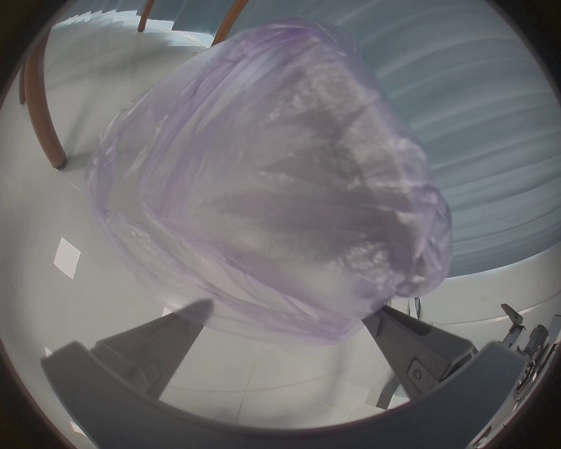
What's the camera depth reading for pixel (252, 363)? 19.4 cm.
